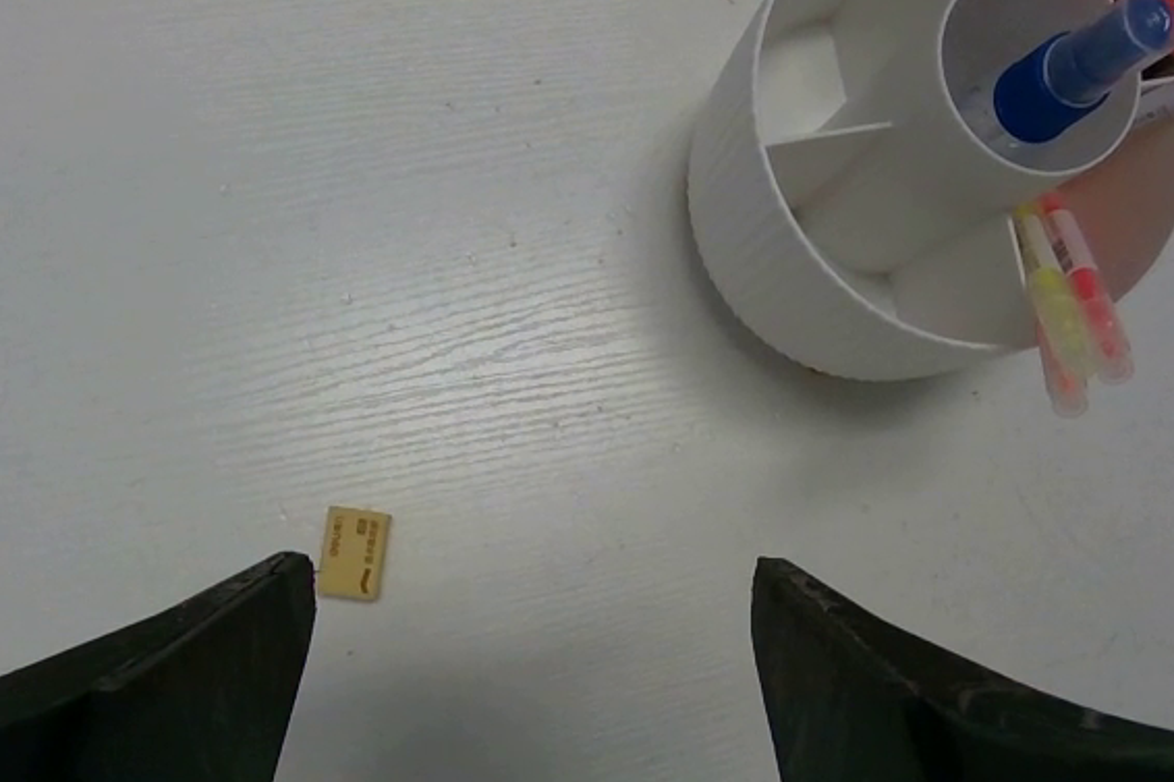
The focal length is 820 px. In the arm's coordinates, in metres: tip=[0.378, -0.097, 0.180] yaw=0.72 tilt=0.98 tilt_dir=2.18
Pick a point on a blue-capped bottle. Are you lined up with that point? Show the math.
Blue-capped bottle: at (1058, 81)
Spot straight below the gripper: (476, 564)
Gap right in the picture ≈ 0.137 m
Gap up in the picture ≈ 0.122 m
Picture right, in the arm's axes = (cos(yaw), sin(yaw)) = (cos(0.72), sin(0.72)) = (0.752, 0.659)
Picture up, in the arm's axes = (-sin(yaw), cos(yaw)) = (-0.659, 0.752)
Move = gap right · picture right + gap up · picture up = 0.137 · (0.752, 0.659) + 0.122 · (-0.659, 0.752) = (0.023, 0.182) m
Goal = tip + move = (0.378, -0.097) + (0.023, 0.182) = (0.401, 0.085) m
Length of the move = √(0.023² + 0.182²) = 0.183 m
Lined up (within 0.02 m)? 0.183 ≥ 0.02, so no
